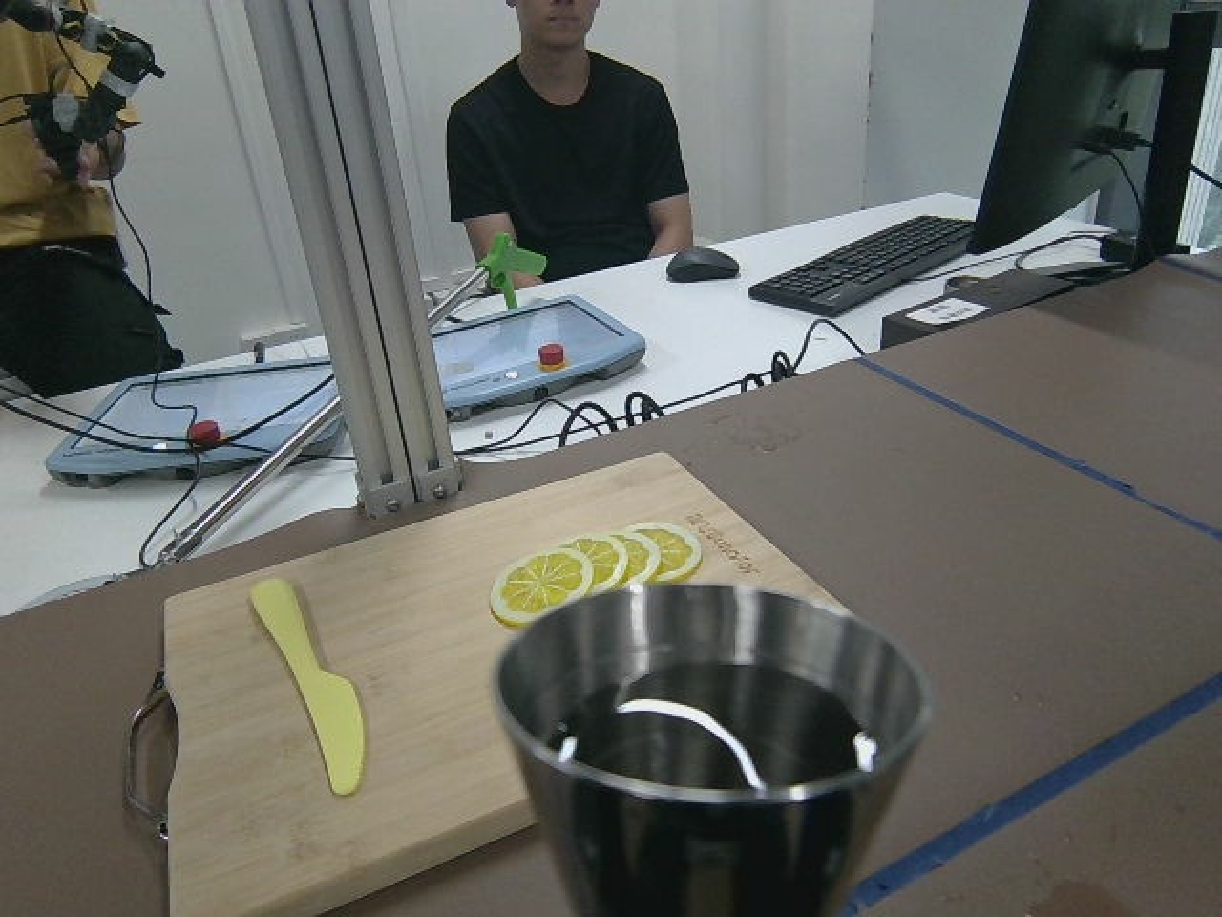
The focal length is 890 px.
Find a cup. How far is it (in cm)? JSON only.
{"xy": [715, 740], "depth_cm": 12.5}
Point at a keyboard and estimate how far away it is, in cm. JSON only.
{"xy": [850, 276], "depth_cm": 122.2}
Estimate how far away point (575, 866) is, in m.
0.096
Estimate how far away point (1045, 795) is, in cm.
37.0
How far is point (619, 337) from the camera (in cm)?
105.9
